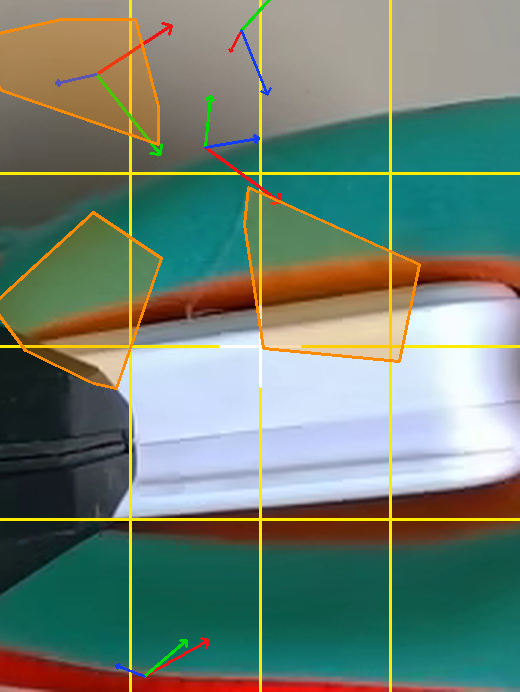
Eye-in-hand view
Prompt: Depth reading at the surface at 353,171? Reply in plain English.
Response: It's about 14.5cm away.

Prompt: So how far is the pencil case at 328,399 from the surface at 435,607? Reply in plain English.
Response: Roughly 3.2cm in a straight line.

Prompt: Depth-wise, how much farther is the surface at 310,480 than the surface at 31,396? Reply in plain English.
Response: by 5.1cm

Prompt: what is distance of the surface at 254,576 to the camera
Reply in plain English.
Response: Around 14.1cm.

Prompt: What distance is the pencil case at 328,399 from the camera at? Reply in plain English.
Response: Looks like 14.3cm.

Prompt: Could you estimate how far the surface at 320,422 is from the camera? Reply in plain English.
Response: 14.4cm, roughly.

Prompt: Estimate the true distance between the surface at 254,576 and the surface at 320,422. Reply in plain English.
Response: 2.4cm

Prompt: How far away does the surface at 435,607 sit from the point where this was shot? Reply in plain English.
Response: It's 13.4cm away.

